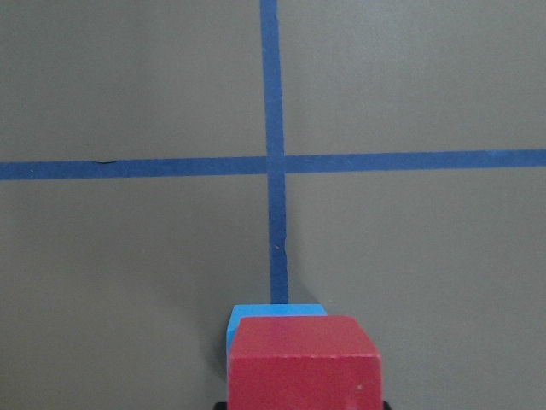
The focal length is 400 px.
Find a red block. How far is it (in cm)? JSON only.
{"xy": [304, 362], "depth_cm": 13.6}
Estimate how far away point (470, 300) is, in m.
0.23
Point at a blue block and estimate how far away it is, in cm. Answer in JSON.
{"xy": [275, 309], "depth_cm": 21.7}
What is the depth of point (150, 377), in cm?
22.4
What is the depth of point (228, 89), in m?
0.23
